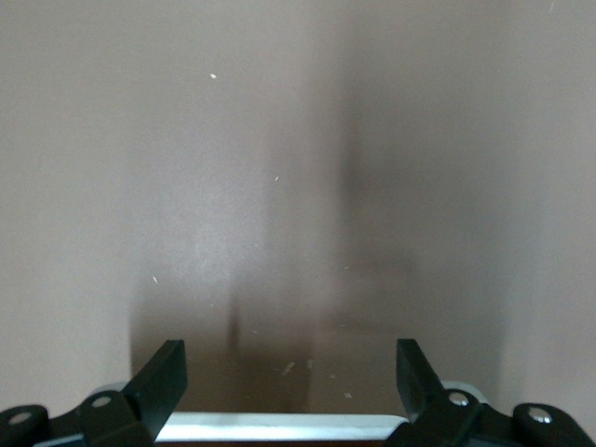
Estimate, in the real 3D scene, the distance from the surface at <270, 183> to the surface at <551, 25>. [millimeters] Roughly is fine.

299 mm.

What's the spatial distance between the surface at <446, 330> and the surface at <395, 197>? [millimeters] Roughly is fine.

142 mm.

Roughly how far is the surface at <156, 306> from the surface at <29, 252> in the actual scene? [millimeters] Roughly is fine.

123 mm.

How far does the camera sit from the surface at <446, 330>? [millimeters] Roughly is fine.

356 mm.

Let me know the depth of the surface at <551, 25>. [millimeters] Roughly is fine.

332 mm.

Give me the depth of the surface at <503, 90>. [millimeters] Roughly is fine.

335 mm.

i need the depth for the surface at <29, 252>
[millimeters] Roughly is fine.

323 mm.

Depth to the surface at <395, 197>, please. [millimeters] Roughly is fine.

339 mm.

